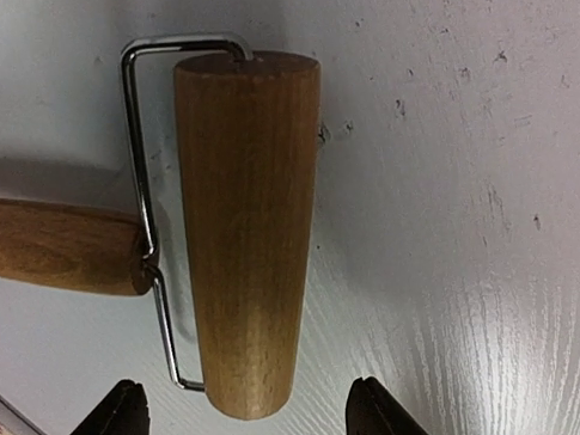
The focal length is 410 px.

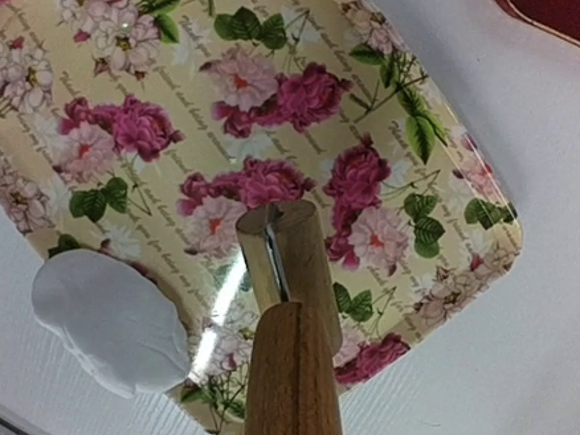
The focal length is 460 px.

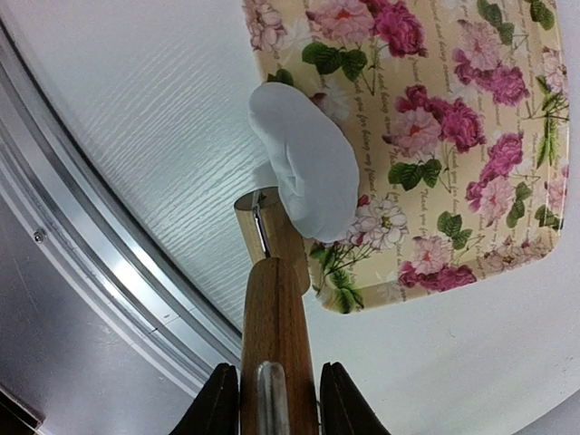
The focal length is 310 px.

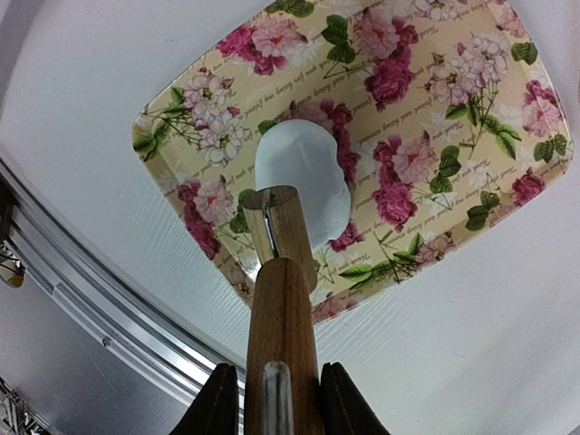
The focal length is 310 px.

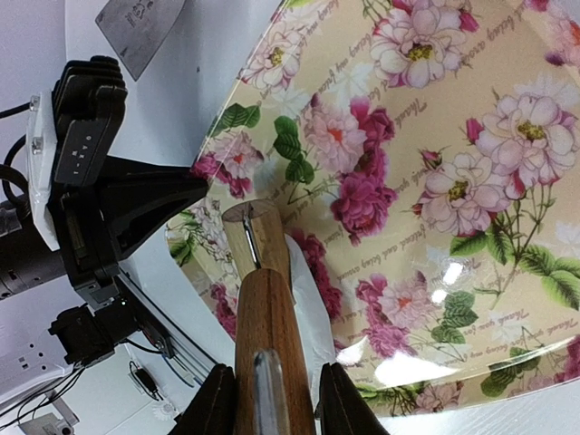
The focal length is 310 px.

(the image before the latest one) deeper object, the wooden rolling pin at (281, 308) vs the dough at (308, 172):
dough
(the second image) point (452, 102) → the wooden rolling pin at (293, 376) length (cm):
18.1
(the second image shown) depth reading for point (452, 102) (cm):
22.9
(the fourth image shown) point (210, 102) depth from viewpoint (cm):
21.1
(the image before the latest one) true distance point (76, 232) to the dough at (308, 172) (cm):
24.0
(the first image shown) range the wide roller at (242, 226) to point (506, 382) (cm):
13.0
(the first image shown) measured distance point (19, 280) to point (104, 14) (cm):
7.9
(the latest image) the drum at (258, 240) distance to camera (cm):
14.7
